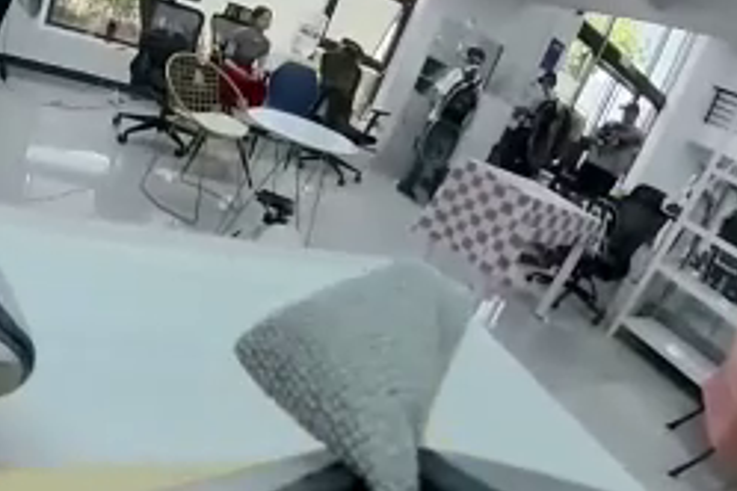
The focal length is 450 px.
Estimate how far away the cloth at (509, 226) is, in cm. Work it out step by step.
Real size ≈ 56.2 cm
Edges: (480, 272), (536, 185)
Apparent size = √((536 − 480)² + (272 − 185)²) = 103 px
Distance from the camera = focal length × real size / apparent size = 450 × 56.2 / 103 = 245.5 cm
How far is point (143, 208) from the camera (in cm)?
212.6
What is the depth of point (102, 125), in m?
2.857
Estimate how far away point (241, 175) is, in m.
3.036
